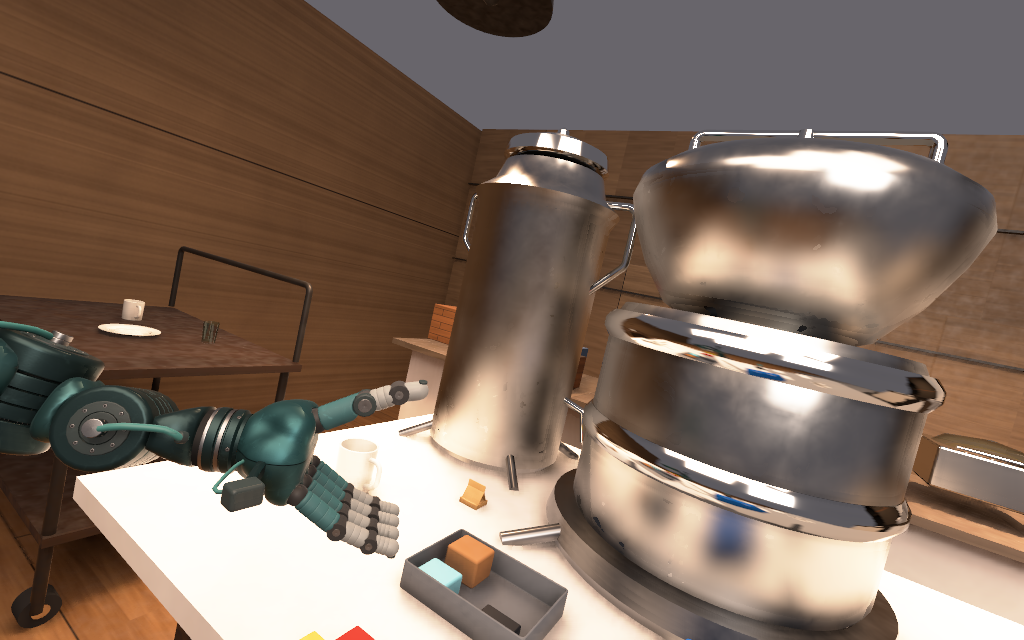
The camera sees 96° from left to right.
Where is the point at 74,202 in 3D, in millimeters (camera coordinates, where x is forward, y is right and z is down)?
(2365, -2253, -605)

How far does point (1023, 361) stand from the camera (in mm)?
2725

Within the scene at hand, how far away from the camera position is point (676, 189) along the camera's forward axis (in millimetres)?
843

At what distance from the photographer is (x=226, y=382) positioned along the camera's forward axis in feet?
10.584

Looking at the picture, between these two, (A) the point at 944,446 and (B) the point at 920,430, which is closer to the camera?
(B) the point at 920,430

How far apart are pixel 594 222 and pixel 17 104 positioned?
2.767m

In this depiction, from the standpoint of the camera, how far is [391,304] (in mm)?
4382

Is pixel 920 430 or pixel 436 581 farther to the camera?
pixel 920 430

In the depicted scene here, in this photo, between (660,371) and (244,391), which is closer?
(660,371)

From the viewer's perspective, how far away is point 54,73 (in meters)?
2.206

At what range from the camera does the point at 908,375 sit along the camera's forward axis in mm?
706

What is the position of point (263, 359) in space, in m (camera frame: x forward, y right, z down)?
(1.924, -1.041, 0.165)

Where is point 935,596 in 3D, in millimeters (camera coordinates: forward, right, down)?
(1095, 1009, 659)

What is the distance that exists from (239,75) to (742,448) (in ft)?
11.300

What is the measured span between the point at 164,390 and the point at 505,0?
117.09 inches

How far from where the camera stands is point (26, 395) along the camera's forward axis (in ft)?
1.235

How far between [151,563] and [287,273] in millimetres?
3086

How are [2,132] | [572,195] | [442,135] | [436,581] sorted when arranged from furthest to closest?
1. [442,135]
2. [2,132]
3. [572,195]
4. [436,581]

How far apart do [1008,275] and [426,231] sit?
14.070 ft

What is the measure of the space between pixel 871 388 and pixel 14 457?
2697 millimetres

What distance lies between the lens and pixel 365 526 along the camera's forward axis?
460mm

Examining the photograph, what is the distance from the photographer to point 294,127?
3231 millimetres

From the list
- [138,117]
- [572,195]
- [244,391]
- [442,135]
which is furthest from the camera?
[442,135]
